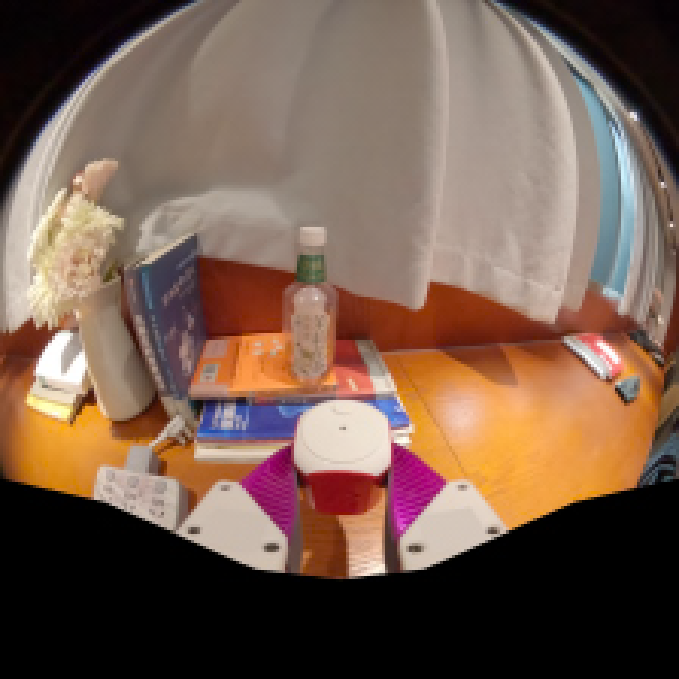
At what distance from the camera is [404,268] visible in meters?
0.306

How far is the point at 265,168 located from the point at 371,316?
323 mm

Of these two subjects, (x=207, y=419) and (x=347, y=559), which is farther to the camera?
(x=207, y=419)

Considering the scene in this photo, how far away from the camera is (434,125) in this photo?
0.685 feet

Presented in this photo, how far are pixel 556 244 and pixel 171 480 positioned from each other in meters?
0.624

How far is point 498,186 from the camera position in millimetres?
332

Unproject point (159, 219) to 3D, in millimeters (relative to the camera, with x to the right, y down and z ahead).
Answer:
(-279, -183, 304)

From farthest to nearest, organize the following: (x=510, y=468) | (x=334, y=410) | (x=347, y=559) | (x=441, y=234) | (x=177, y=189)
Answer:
1. (x=441, y=234)
2. (x=177, y=189)
3. (x=510, y=468)
4. (x=347, y=559)
5. (x=334, y=410)

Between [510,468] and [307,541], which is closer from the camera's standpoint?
[307,541]

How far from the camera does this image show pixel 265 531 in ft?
0.220

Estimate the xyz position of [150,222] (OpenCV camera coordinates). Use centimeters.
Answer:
(-29.2, -17.8, 29.6)

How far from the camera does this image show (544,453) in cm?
30.3

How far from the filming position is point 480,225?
1.260 ft

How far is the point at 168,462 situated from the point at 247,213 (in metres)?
0.372

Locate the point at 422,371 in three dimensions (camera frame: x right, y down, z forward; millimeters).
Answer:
(157, 62, 487)

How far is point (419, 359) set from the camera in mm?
520

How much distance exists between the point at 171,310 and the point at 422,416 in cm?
38.4

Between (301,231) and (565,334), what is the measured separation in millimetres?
928

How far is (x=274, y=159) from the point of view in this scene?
1.081 feet

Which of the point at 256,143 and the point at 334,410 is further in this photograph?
the point at 256,143

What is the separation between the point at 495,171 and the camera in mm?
322

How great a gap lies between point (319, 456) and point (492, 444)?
0.347 m

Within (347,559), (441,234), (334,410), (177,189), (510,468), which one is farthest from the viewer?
(441,234)
